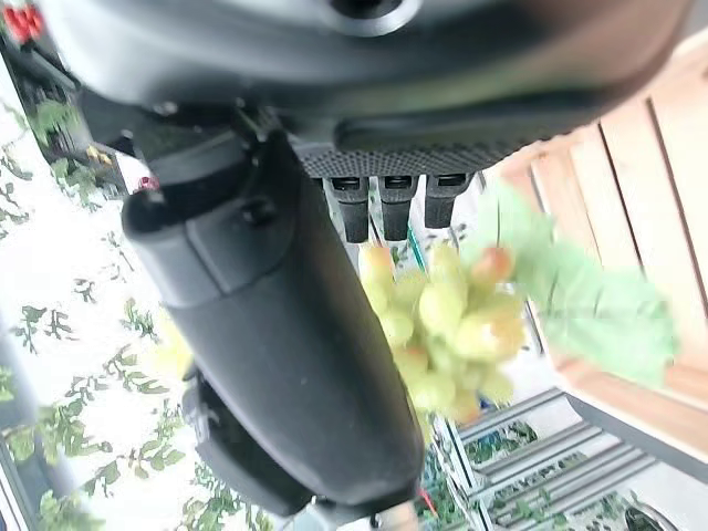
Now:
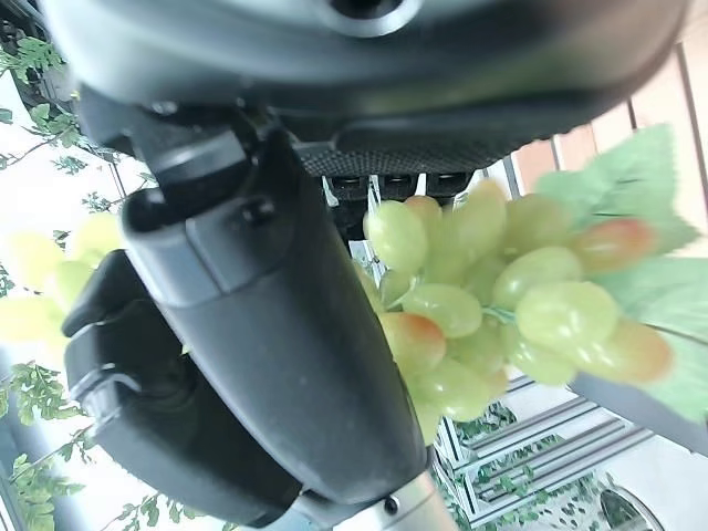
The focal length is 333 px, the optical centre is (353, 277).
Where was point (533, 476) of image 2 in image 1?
[550, 499]
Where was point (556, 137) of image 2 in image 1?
[539, 181]
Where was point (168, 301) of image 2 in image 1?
on the gripper
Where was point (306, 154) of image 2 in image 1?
on the gripper
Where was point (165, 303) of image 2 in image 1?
on the gripper
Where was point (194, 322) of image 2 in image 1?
on the gripper
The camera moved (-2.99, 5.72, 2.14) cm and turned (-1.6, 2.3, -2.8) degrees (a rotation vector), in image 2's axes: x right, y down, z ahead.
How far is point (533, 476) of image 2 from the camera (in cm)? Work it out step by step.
Match in image 1: (550, 499)
Lens distortion: small
Corrected for the turn = (550, 499) rotated by (1.6, -2.3, 2.8) degrees = (519, 490)
Parallax in x = 519 - 533 = -14 px
Pixels from centre = 519 - 353 = 166 px
Depth = (focal length * move right - pixels from centre * move ahead) / parallax = (333 * (-2.99) - 166 * 2.14) / (-14) = (-995.67 - 355.24) / (-14) = -1350.91 / (-14) = 96.5 cm
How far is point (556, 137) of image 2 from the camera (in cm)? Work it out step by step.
Match in image 1: (539, 181)
Lens distortion: small
Corrected for the turn = (539, 181) rotated by (1.6, -2.3, 2.8) degrees = (528, 182)
Parallax in y = 182 - 137 = 45 px
Pixels from centre = 182 - 277 = -95 px
Depth = (focal length * move down - pixels from centre * move ahead) / parallax = (333 * 5.72 - (-95) * 2.14) / 45 = (1904.76 - (-203.3)) / 45 = 2108.06 / 45 = 46.8 cm
